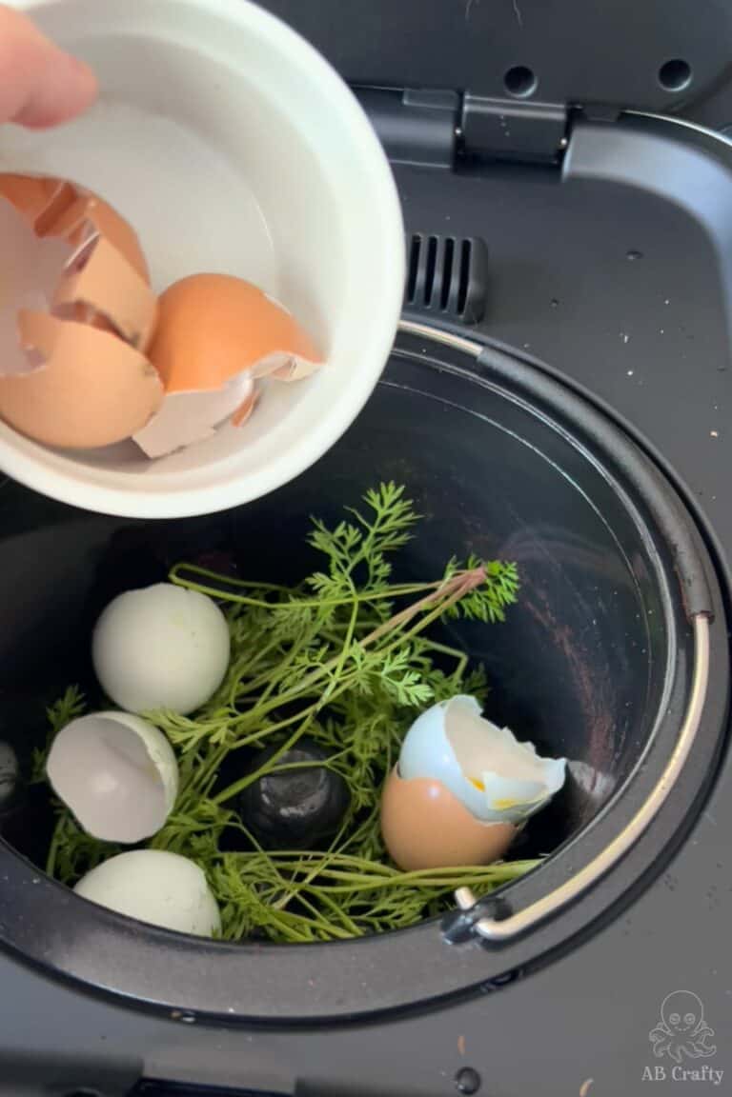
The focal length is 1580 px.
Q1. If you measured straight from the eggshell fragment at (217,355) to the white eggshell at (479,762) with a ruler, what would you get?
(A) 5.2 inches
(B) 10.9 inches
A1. (A) 5.2 inches

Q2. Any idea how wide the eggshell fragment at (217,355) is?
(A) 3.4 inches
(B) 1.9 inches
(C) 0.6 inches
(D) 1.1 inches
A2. (B) 1.9 inches

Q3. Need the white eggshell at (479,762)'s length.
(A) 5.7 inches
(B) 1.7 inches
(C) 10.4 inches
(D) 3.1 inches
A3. (B) 1.7 inches

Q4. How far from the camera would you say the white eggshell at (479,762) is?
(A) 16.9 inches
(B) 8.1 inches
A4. (A) 16.9 inches

